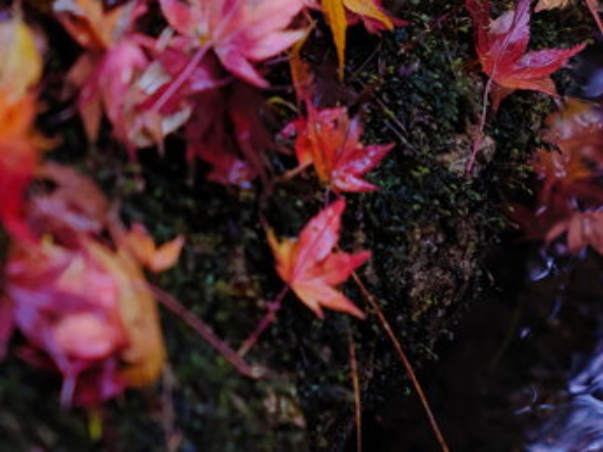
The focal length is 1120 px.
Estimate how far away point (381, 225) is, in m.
0.498
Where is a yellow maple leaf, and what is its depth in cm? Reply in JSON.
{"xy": [349, 0], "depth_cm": 45.1}
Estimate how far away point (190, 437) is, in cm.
40.1
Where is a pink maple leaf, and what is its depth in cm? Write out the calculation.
Location: (237, 11)
Opposite edges: (162, 4), (297, 16)
Size in the image = √((297 - 162)² + (16 - 4)²) = 136 px
True size ≈ 4.9 cm
Depth = focal length · true size / size in the image = 1120 · 4.9 / 136 = 40.4 cm
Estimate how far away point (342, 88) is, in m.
0.477
